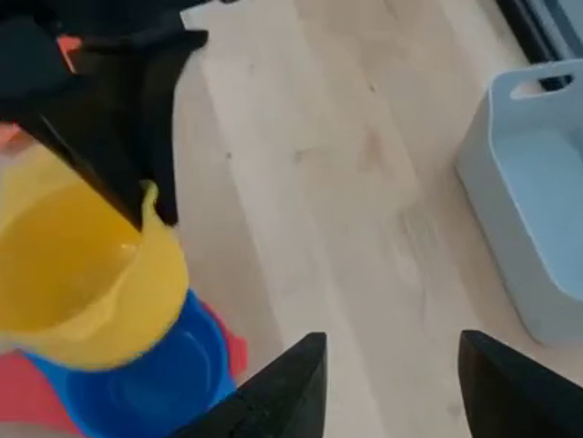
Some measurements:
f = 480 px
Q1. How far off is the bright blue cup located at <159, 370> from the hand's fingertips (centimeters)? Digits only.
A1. 21

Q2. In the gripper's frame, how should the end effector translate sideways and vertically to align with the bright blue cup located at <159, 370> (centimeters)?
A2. 12 to the left; 10 down

